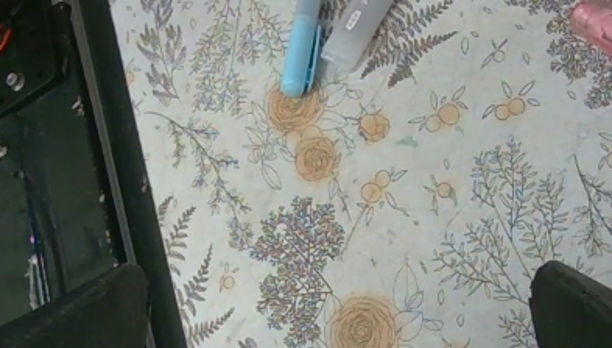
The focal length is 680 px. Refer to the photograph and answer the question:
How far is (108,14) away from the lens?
1.726 ft

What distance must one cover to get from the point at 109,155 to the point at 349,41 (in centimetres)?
19.6

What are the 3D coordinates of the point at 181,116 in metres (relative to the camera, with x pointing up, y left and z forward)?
(0.038, 0.082, 0.456)

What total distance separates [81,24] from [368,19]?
0.25 metres

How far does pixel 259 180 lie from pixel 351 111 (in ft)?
0.23

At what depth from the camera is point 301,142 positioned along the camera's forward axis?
0.41 meters

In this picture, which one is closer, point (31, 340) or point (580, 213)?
point (31, 340)

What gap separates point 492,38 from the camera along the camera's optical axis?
1.222ft

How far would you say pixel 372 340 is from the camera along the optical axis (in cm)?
35.6

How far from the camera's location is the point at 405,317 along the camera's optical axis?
352 millimetres

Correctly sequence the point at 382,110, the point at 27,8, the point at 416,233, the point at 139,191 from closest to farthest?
the point at 416,233 → the point at 382,110 → the point at 139,191 → the point at 27,8

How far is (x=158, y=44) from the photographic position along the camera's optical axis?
0.48 metres

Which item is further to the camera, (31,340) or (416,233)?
(416,233)

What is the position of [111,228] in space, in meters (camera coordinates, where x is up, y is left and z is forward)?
(-0.037, 0.130, 0.457)

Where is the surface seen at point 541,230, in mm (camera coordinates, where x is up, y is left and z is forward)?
(-28, -119, 333)

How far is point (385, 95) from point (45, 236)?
257 millimetres

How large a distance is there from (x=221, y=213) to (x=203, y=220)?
1.4cm

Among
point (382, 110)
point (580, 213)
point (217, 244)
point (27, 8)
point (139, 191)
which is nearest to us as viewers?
point (580, 213)

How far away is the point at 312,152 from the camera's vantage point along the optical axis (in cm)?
40.4

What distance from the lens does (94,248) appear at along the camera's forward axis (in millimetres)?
457

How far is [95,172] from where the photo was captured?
473 millimetres

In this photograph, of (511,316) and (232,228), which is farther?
(232,228)
